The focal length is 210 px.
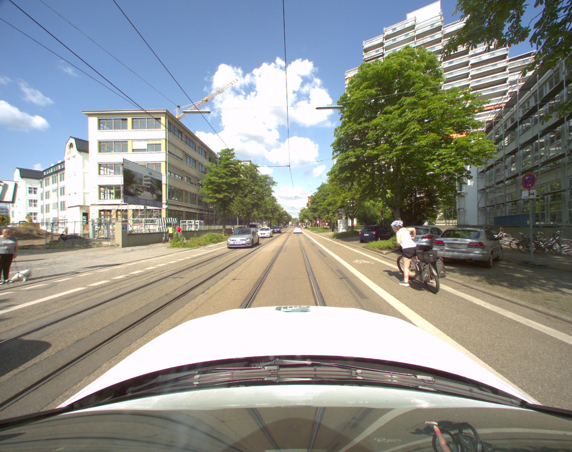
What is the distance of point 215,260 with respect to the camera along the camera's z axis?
9656mm

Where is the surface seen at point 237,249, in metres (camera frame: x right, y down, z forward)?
(-3.55, 1.63, 14.34)

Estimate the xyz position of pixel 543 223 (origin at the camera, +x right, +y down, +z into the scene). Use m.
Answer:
(18.02, -0.10, 15.21)

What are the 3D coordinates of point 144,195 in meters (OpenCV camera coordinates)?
(-13.09, -2.63, 19.28)

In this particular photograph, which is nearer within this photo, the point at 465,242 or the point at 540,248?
the point at 465,242

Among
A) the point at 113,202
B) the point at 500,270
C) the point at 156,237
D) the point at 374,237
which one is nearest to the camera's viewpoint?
the point at 500,270

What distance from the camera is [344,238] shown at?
2521 centimetres

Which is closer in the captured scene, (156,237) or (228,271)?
(228,271)

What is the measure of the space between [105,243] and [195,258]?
11.8m

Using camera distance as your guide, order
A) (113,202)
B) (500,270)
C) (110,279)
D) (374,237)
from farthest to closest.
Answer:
(113,202) > (374,237) > (500,270) > (110,279)

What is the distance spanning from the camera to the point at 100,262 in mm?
10330

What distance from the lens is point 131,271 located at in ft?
25.0

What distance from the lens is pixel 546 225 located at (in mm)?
13714

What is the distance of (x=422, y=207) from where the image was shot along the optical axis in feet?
65.5

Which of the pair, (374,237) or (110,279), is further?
(374,237)

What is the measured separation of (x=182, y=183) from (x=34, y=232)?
74.6 feet

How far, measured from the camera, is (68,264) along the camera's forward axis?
9.49 metres

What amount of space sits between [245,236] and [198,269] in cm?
739

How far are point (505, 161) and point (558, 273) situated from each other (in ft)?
68.1

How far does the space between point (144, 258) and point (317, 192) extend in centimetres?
4050

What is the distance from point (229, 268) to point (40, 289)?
4803mm

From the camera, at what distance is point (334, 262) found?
868 cm

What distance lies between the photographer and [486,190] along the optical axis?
24.5 m
